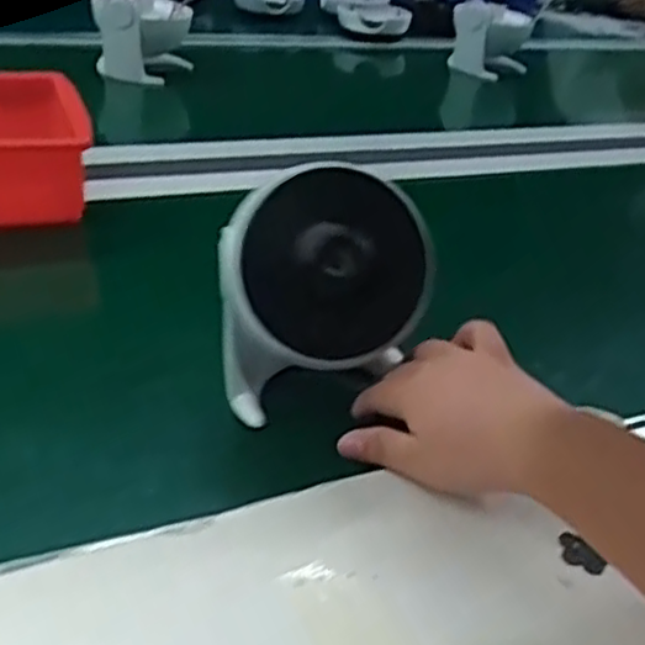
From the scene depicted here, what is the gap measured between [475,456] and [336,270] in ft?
0.411

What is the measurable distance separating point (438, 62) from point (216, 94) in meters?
0.375

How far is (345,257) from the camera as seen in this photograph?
46.2 cm

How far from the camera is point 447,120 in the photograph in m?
1.327

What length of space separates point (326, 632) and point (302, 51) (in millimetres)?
1195

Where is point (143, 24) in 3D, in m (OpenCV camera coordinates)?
(-0.212, -0.355, 1.028)

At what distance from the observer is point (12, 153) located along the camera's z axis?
0.652 m

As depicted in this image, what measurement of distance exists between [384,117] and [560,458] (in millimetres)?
1094

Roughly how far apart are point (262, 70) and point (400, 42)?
0.235m

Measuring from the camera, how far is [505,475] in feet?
1.306

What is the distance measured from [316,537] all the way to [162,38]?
81.5cm

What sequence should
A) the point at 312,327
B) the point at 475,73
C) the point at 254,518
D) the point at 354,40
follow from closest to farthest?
the point at 254,518 < the point at 312,327 < the point at 475,73 < the point at 354,40

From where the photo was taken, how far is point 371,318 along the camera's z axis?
1.536 ft

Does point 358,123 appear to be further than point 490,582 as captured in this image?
Yes

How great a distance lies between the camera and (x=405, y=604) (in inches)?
14.59

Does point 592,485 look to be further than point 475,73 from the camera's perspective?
No

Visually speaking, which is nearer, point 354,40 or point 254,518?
point 254,518

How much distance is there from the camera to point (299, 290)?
46.2 centimetres

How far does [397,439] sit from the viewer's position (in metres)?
0.438

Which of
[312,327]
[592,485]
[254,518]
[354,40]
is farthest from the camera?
[354,40]

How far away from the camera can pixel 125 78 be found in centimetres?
104.9

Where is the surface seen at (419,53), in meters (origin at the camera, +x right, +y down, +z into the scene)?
(0.152, -0.419, 1.331)

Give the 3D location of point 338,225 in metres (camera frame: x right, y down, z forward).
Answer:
(0.009, -0.053, 0.465)
